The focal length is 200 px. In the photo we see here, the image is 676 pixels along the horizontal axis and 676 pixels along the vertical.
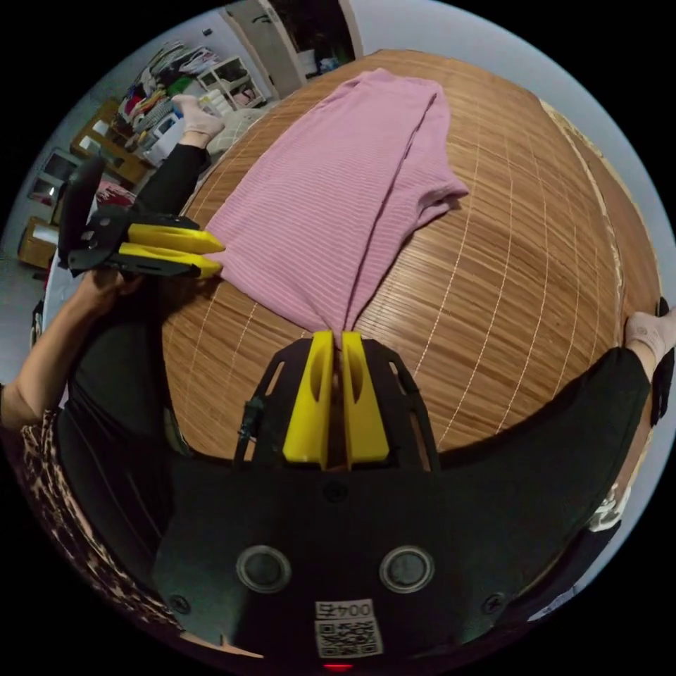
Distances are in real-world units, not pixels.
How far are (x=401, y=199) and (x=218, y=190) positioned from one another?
370 millimetres

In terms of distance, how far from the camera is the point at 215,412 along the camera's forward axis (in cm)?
27.7

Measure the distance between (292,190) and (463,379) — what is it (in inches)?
13.48

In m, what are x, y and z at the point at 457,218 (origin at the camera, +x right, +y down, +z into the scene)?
(0.164, -0.174, 0.214)

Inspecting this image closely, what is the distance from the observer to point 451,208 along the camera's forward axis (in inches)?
8.50

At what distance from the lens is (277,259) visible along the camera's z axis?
22.7 cm

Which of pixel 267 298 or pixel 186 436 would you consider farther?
pixel 186 436

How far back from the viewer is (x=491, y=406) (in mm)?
202

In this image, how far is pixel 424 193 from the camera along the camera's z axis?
7.41 inches

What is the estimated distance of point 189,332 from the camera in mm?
288

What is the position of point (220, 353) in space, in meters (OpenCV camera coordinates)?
(-0.186, 0.015, 0.273)

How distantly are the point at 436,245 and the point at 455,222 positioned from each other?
0.05 m

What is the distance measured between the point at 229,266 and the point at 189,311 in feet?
0.42

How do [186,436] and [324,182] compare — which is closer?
[324,182]

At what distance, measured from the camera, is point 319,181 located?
22.1cm

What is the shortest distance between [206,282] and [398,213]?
311 millimetres

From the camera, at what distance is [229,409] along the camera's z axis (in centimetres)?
27.0

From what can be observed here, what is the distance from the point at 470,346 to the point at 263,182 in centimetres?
38.5

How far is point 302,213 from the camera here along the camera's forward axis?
22.4 cm

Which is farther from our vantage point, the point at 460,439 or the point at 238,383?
the point at 238,383

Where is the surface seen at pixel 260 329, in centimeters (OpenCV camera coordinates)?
(-11.0, -1.9, 25.7)
